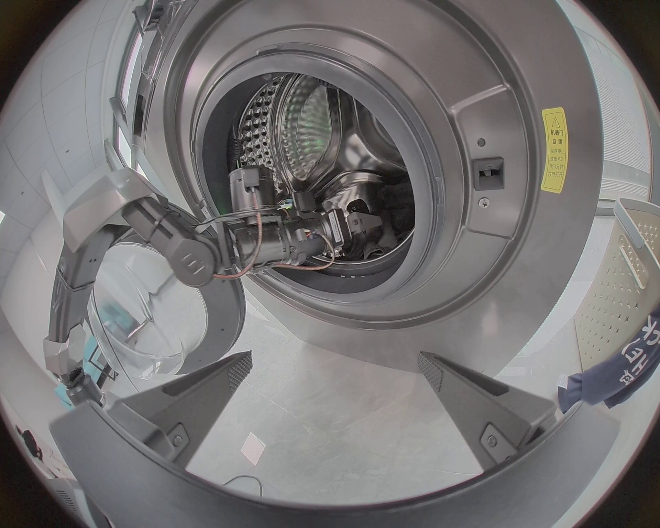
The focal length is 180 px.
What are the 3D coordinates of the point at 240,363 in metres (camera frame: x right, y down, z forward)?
(-0.048, 0.053, 0.081)

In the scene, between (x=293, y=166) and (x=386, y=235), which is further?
(x=293, y=166)

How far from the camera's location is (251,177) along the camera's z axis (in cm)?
18.7

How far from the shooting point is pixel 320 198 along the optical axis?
524mm

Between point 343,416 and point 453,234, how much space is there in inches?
19.64

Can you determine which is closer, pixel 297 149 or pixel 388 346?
pixel 388 346

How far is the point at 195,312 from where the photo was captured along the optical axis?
312 mm

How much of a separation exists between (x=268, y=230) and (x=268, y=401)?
0.586 meters

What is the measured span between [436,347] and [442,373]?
0.238m

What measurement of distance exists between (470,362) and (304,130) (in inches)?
25.06

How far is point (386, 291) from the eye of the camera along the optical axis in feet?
0.705

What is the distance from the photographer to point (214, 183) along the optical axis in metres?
0.230

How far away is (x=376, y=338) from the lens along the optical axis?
12.62 inches

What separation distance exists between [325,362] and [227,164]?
1.887ft

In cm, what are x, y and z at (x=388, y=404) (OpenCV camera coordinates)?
(14.5, 35.1, 36.4)

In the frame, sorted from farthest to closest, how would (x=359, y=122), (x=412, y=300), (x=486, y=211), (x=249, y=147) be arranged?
(x=249, y=147), (x=359, y=122), (x=412, y=300), (x=486, y=211)

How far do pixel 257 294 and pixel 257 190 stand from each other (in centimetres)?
31.0

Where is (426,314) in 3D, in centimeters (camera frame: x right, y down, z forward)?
(12.8, 6.7, 21.8)

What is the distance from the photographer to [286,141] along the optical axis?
1.431 ft

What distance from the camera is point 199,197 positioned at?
0.855 feet

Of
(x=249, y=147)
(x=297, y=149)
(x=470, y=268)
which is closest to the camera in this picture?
(x=470, y=268)

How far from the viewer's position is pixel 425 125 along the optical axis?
87mm

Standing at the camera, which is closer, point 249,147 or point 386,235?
point 386,235
